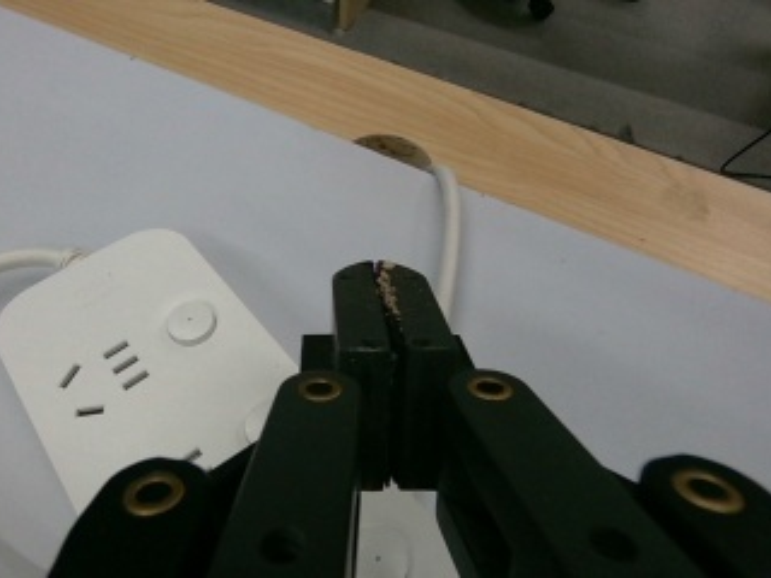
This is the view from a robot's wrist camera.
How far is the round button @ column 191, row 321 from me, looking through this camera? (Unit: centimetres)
16 centimetres, roughly.

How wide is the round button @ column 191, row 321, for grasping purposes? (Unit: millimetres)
I'd put it at 15 millimetres.

